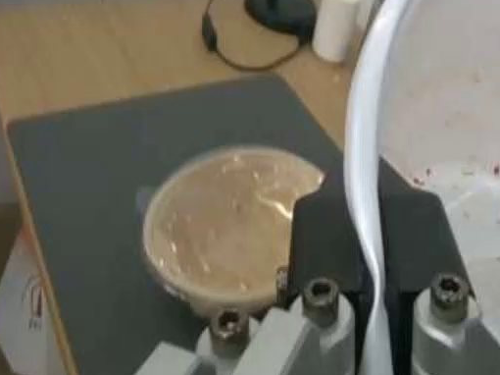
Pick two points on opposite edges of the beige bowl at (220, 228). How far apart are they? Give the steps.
Real size ≈ 17.9 cm
Edge pixels: (190, 305), (254, 146)
Size in pixels = √((254 − 190)² + (305 − 146)²) = 171 px
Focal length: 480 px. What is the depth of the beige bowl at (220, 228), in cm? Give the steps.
Depth = focal length × real size / size in pixels = 480 × 17.9 / 171 = 50.2 cm
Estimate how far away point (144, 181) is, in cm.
57.8
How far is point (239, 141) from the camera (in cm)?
68.0
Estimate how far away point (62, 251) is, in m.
0.487
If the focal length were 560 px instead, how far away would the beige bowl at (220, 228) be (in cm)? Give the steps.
Depth = focal length × real size / size in pixels = 560 × 17.9 / 171 = 58.6 cm
